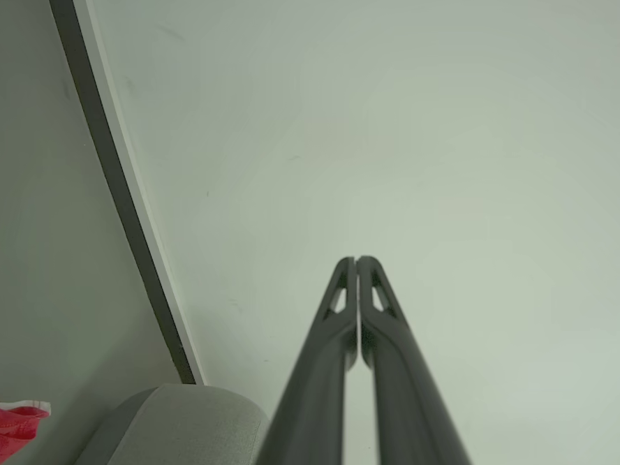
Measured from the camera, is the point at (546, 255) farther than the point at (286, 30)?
Yep.

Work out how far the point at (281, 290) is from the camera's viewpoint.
30.5 in.

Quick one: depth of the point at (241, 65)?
20.4 in.

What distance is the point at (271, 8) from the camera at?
18.4 in.

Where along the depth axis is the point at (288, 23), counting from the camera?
18.7 in.

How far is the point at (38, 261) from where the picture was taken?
20.6 in.

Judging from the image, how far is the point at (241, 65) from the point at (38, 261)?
16.2 in.

